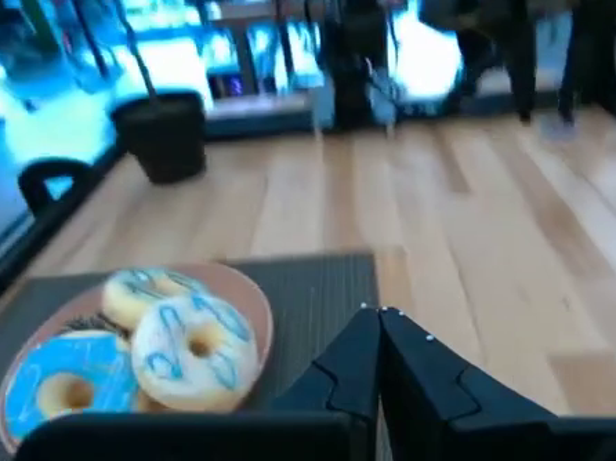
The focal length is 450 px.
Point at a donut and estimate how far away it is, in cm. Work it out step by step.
Pixel: (194, 349)
Edges: (131, 351), (256, 351)
Size in the image = 256 - 131 = 125 px
True size ≈ 7.8 cm
Distance from the camera = focal length * true size / size in the image = 450 * 7.8 / 125 = 28.1 cm
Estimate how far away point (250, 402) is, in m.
0.314
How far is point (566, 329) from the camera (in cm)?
33.6
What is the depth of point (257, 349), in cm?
32.5
